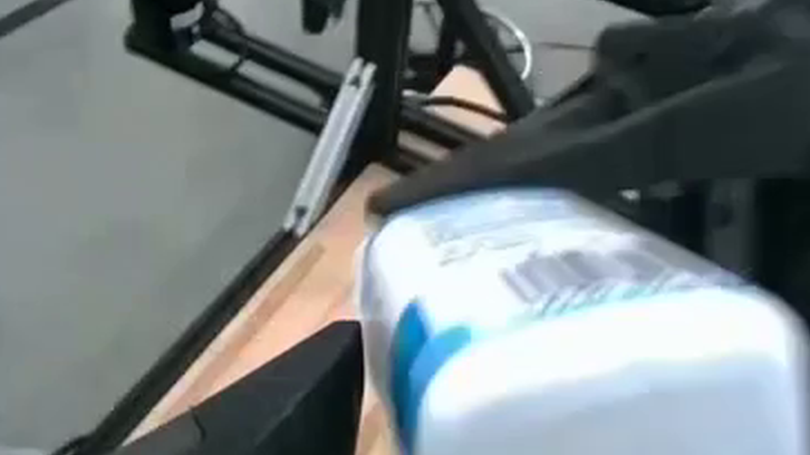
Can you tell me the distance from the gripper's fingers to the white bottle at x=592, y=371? 1.7 inches.
